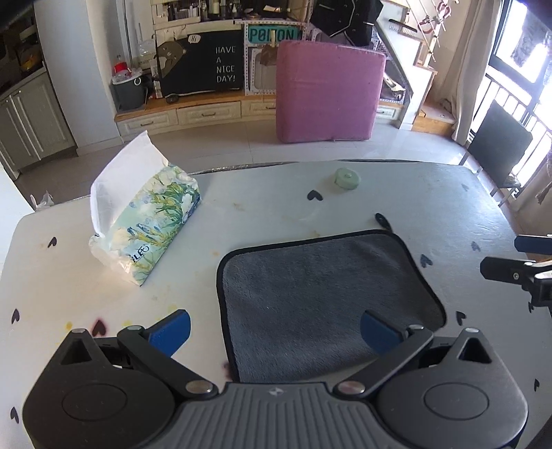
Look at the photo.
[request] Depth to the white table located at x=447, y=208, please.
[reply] roughly 45.7 centimetres
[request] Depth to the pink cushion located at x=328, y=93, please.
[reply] roughly 144.0 centimetres
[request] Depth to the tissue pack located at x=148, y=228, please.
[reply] roughly 30.9 centimetres
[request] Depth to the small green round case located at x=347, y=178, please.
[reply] roughly 45.2 centimetres
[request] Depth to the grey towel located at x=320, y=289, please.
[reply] roughly 33.8 centimetres
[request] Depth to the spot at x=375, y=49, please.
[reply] roughly 132.8 centimetres
